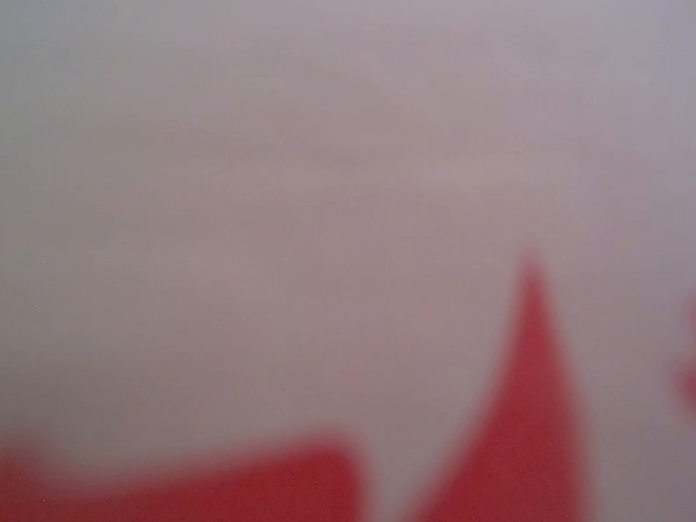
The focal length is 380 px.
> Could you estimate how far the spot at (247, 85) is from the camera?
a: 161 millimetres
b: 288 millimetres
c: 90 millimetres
a: 161 millimetres
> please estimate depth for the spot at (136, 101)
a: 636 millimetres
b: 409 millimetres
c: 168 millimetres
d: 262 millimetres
c: 168 millimetres
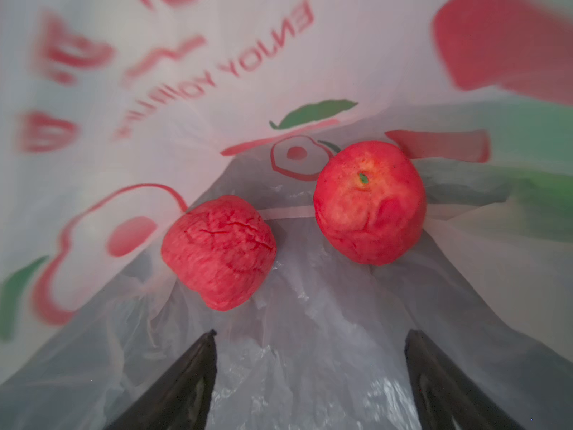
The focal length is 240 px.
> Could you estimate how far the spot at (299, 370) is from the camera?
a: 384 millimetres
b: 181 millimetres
b: 181 millimetres
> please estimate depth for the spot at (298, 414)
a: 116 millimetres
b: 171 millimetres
b: 171 millimetres
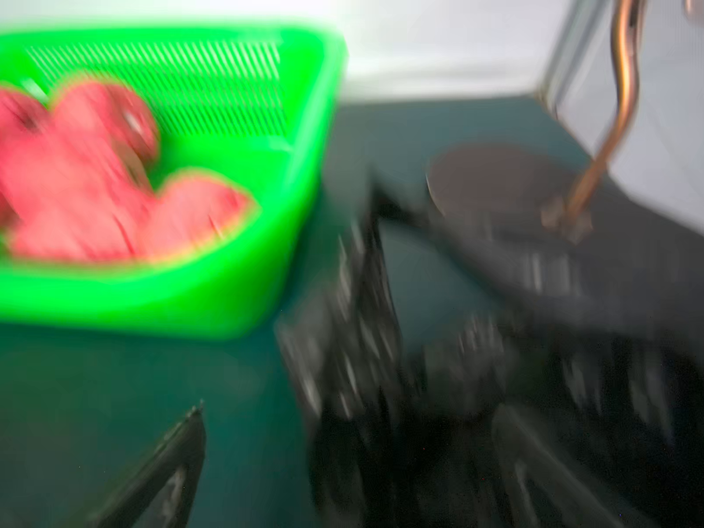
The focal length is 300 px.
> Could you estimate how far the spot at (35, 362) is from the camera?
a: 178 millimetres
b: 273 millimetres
a: 178 millimetres
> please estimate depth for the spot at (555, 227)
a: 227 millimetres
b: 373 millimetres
a: 227 millimetres
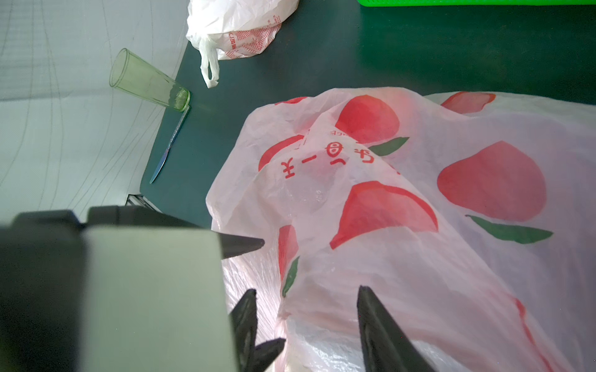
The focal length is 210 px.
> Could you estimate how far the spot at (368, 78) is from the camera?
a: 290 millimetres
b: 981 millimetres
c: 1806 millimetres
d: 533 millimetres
a: 290 millimetres
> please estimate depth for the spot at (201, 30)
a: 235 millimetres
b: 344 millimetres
b: 344 millimetres
